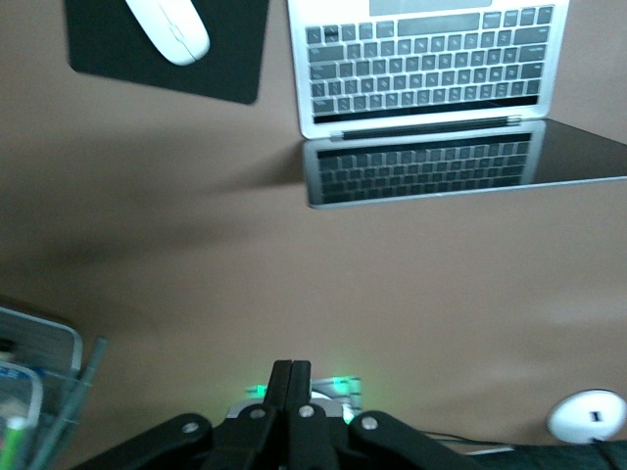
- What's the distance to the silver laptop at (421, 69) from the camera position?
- about 42.9 cm
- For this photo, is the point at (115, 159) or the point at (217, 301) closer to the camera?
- the point at (115, 159)
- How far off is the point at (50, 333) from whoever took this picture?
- about 52.7 cm
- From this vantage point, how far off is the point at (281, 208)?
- about 50.0 cm
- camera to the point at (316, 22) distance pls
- about 40.0 cm
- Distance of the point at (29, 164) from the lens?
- about 45.7 cm
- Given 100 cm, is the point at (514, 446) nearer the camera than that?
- yes
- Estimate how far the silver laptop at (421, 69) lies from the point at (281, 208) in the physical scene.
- about 23.6 cm
